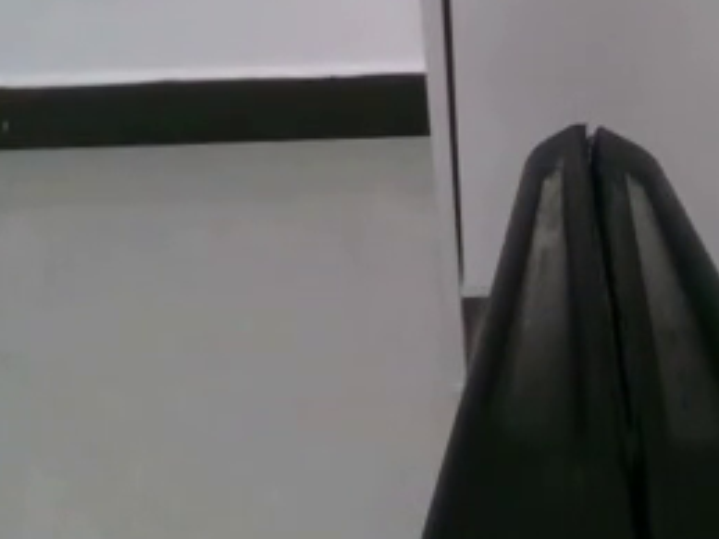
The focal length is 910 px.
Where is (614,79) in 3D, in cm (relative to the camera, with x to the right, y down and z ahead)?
(10.8, -8.1, 36.7)

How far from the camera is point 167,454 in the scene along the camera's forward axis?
0.60m

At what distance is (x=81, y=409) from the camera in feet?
2.05

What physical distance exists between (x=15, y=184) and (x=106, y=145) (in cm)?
7.2

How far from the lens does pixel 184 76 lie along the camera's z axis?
0.68 meters

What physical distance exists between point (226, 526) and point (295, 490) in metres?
0.04

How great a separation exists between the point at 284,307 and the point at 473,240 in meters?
0.22

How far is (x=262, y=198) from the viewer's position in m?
0.70

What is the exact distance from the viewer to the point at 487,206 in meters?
0.44

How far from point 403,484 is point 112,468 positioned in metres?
0.18

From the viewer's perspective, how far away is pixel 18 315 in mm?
669

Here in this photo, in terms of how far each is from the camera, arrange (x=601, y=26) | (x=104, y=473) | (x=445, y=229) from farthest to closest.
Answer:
(x=104, y=473) → (x=445, y=229) → (x=601, y=26)

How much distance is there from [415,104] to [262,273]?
0.17 metres

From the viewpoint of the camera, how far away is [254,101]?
2.265 feet

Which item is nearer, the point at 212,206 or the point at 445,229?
the point at 445,229

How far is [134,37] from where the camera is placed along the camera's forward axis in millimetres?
661

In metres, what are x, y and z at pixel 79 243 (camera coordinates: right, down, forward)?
(-0.198, -0.021, 0.693)

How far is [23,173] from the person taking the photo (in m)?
0.73

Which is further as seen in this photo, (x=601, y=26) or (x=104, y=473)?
(x=104, y=473)

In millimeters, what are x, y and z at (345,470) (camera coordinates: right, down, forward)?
(-6, 123, 580)

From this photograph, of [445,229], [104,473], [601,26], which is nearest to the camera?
[601,26]

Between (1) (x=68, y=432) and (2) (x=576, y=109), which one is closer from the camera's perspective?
(2) (x=576, y=109)

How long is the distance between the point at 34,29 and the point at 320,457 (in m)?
0.36
